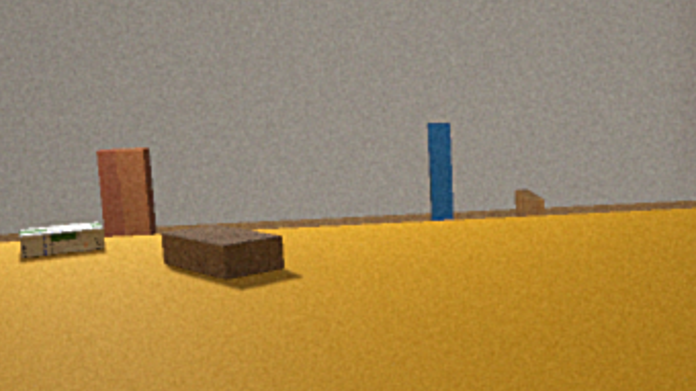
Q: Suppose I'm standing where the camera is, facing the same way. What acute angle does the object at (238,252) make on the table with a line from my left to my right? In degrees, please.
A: 52°
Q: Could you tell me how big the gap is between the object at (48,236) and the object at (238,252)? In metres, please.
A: 0.110 m
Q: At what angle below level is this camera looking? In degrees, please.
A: 6°
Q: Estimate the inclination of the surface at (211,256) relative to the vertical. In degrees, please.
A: 0°
